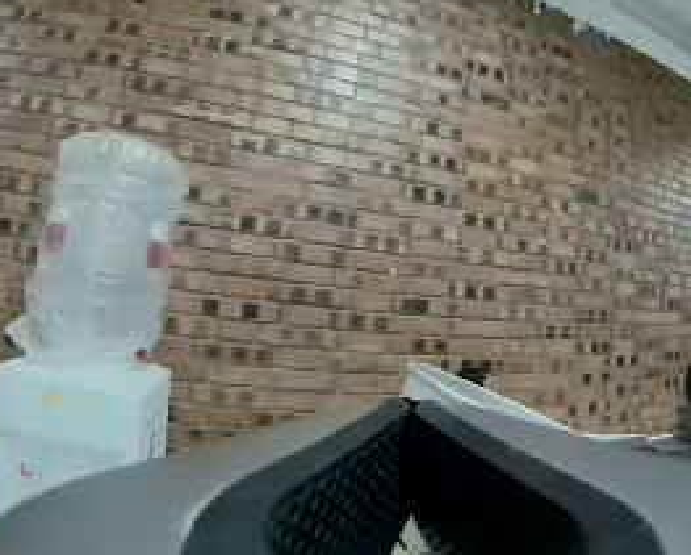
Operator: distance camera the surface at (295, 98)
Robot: The depth of the surface at (295, 98) is 112.1 cm.
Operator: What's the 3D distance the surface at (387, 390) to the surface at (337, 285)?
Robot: The 3D distance between the surface at (387, 390) and the surface at (337, 285) comes to 34.1 cm.
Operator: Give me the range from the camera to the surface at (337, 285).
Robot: The surface at (337, 285) has a depth from the camera of 113.2 cm.
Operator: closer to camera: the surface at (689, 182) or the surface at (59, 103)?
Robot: Of the surface at (689, 182) and the surface at (59, 103), the camera is closer to the surface at (59, 103).
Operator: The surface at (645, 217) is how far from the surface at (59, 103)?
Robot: Taking depth into account, the surface at (59, 103) and the surface at (645, 217) are 220.6 cm apart.
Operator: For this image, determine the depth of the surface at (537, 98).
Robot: The surface at (537, 98) sits 131.6 cm from the camera.
